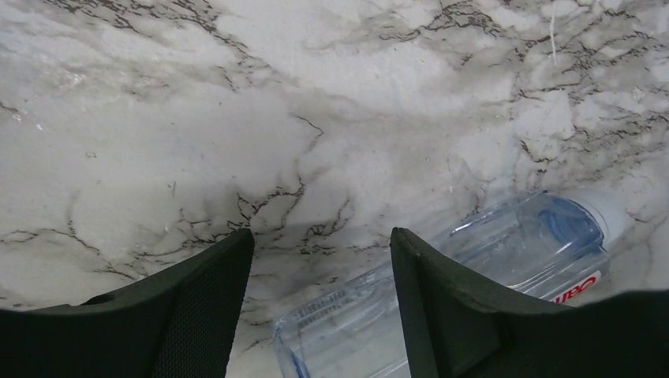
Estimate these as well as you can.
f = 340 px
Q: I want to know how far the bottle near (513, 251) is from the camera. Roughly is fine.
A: 21 cm
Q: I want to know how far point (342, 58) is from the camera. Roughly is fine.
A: 15 cm
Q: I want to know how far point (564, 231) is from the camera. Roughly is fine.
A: 21 cm
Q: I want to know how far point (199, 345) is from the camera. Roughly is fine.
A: 9 cm
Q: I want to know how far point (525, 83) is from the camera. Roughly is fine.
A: 19 cm
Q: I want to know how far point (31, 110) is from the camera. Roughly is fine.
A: 12 cm
